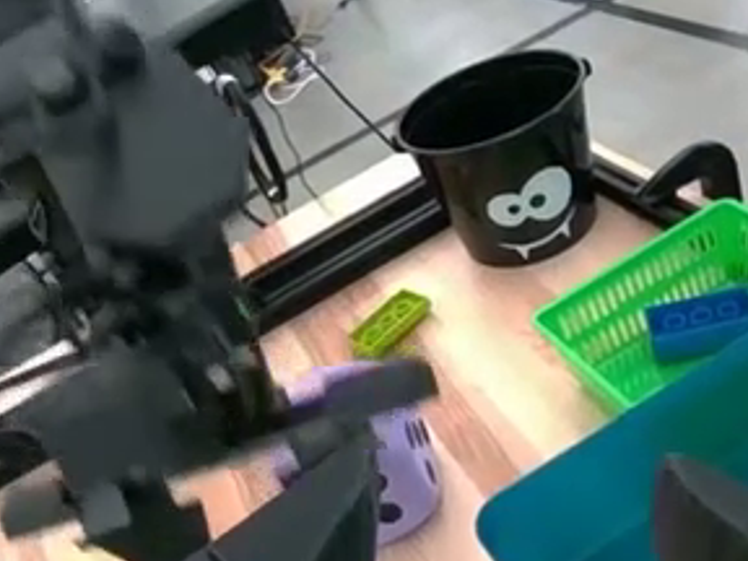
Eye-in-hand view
Question: Of the left or right border of the picture, which does the black cup sit away from?
[A] left [B] right
Answer: A

Question: If the frame were rotated by one half-turn, where would the blue brick @ 699,323 sit relative to the black cup, right or left?
[A] right [B] left
Answer: B

